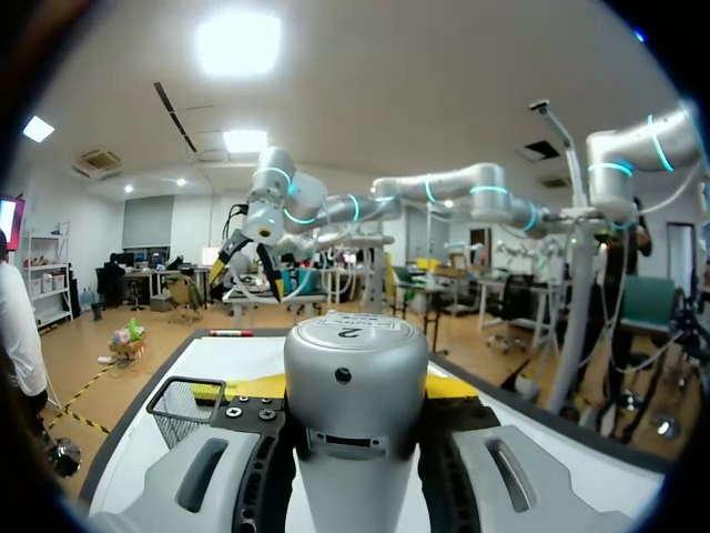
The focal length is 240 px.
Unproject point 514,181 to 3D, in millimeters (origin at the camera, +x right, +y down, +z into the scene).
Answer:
(2927, -1782, 3538)

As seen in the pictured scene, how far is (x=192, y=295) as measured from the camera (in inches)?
112.32

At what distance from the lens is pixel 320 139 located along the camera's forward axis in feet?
9.267

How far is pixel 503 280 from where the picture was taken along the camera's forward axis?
2899 mm

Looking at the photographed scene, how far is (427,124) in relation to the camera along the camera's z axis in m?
2.326

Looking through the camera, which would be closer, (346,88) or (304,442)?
(304,442)

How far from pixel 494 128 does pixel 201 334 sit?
126.39 inches

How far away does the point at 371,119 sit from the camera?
2.320 meters

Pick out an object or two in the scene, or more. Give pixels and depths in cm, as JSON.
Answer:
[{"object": "grey cylinder", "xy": [355, 379], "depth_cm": 6.0}]

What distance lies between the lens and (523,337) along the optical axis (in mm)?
2637

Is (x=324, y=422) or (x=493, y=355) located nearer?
(x=324, y=422)

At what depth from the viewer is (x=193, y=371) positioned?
0.371 meters

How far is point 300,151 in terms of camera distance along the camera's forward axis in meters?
3.165

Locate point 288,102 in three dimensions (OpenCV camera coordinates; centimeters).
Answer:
(-75.9, -181.8, 191.0)

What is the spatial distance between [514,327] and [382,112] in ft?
11.751

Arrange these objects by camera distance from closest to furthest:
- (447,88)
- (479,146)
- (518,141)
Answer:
(447,88), (518,141), (479,146)

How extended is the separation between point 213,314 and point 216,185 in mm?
2613

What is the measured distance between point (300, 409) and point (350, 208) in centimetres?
71.7
